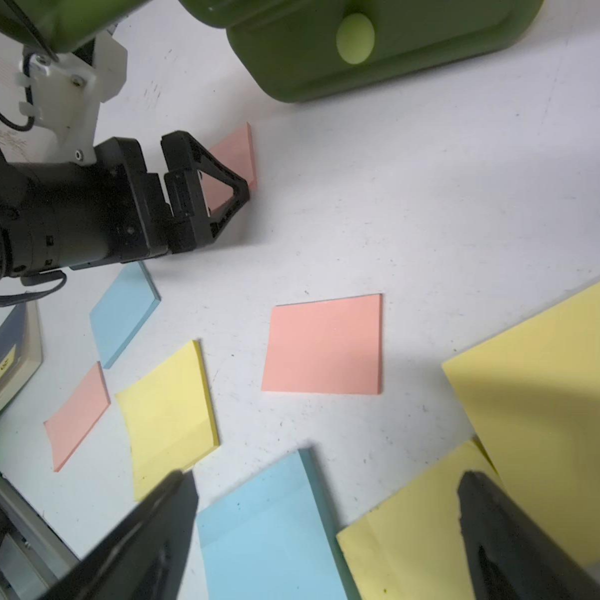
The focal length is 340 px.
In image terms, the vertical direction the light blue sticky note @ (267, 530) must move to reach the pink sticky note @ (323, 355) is up.
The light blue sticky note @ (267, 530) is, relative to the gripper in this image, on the left.
